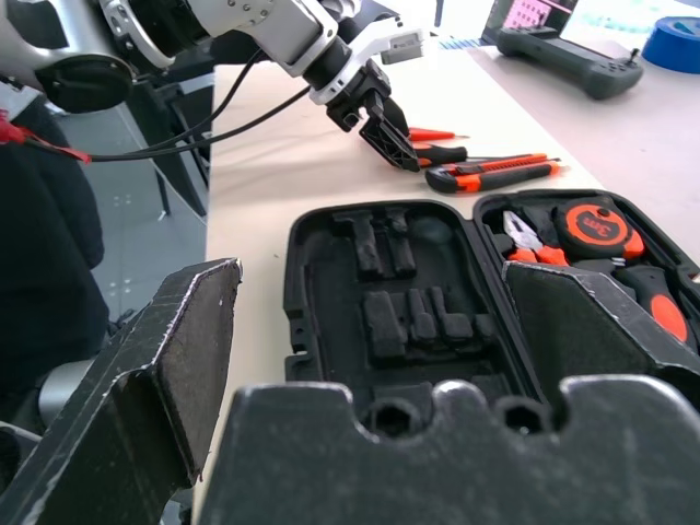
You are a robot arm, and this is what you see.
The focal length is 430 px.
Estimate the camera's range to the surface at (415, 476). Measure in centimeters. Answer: 4 centimeters
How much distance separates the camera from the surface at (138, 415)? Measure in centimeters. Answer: 6 centimeters
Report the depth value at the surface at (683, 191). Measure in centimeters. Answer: 42 centimeters
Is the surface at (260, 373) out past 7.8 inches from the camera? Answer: yes
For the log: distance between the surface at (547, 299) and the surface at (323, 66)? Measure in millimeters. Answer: 341 millimeters
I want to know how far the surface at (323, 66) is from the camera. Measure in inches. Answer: 15 inches
